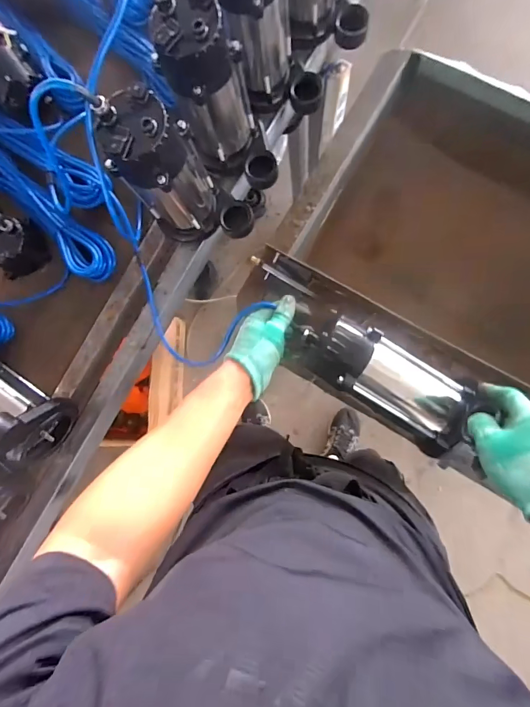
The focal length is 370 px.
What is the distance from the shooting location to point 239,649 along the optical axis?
20.5 cm

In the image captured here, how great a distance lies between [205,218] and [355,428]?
0.960m

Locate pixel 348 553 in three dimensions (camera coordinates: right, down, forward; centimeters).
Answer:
(7.2, 17.2, 31.6)

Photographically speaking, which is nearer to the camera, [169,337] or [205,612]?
[205,612]

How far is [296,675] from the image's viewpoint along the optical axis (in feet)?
0.651

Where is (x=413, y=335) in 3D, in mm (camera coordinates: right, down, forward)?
(237, -29, 585)

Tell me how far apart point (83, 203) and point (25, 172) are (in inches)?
6.22

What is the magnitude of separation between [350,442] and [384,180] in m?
0.873

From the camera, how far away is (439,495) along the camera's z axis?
4.213ft

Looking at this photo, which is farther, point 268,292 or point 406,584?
point 268,292

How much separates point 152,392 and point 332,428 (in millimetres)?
638

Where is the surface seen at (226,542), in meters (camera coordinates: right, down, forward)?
(-0.034, 0.167, 0.324)

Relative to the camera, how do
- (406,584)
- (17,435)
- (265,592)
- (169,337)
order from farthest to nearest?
(169,337)
(17,435)
(406,584)
(265,592)

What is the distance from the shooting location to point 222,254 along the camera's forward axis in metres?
1.478

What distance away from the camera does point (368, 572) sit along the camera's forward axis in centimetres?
29.9

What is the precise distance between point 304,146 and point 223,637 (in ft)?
3.401

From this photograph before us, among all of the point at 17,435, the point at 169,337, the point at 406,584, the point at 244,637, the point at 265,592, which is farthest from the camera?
the point at 169,337

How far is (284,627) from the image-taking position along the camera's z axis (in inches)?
9.18

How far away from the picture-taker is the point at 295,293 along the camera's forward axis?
0.610 meters

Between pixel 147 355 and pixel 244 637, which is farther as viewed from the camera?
pixel 147 355

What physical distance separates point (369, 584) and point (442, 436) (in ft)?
0.827

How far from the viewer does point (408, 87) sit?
68.6cm

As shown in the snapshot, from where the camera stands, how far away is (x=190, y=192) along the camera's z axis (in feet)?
1.810
